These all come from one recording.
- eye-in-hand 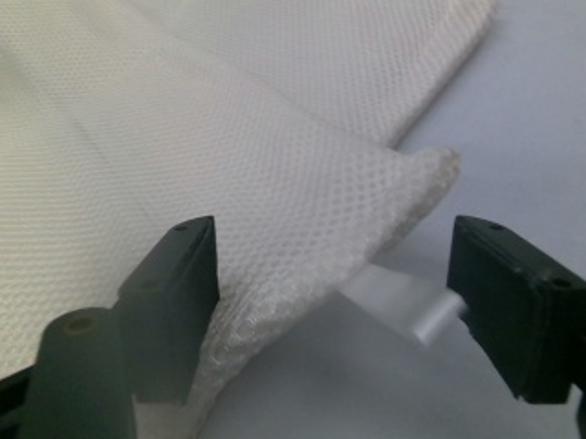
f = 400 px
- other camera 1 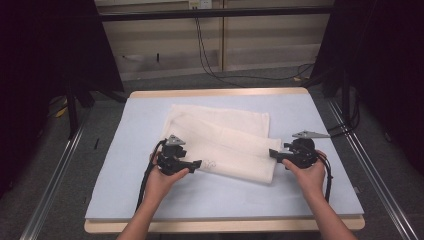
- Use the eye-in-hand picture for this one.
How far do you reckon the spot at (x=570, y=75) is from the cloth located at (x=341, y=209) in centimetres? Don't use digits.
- Thirteen centimetres.
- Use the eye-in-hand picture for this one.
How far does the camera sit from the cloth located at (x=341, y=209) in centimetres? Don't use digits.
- Thirteen centimetres.
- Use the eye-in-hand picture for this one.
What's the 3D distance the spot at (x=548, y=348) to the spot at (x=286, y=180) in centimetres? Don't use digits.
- Eleven centimetres.
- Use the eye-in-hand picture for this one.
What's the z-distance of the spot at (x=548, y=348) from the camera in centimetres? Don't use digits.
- Seven centimetres.
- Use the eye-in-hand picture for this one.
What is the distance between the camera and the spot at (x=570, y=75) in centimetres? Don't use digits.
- Seventeen centimetres.
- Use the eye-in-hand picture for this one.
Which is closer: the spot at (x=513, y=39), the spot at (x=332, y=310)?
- The spot at (x=332, y=310).
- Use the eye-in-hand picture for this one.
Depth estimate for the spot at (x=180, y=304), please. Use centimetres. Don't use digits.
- Eight centimetres.
